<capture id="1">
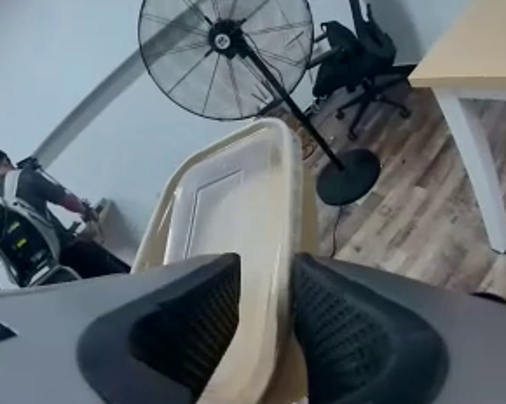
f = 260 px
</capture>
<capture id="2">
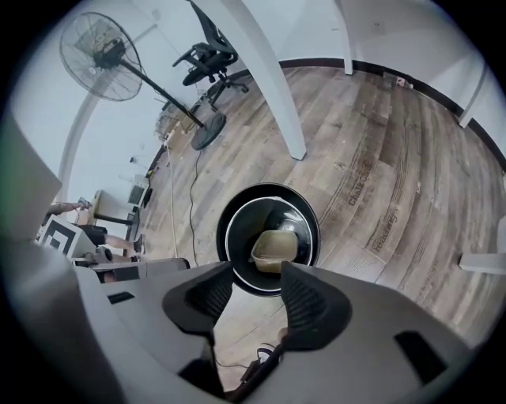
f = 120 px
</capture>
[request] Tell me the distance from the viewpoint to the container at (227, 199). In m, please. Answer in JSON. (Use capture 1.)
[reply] {"value_m": 0.17}
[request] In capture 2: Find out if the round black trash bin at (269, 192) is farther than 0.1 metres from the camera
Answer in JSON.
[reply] {"value": true}
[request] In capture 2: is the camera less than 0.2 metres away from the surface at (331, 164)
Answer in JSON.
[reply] {"value": false}
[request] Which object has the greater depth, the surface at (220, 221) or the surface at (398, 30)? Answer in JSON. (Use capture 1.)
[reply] {"value": "surface at (398, 30)"}
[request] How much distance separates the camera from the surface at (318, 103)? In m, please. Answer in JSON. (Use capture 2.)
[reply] {"value_m": 0.56}
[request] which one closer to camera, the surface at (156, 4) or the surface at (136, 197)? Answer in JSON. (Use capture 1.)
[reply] {"value": "surface at (156, 4)"}
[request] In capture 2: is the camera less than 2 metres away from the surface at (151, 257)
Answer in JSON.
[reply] {"value": true}
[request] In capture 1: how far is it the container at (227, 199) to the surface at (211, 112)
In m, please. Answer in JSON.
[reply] {"value_m": 1.18}
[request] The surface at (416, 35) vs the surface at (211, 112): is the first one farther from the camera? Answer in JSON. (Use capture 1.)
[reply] {"value": true}
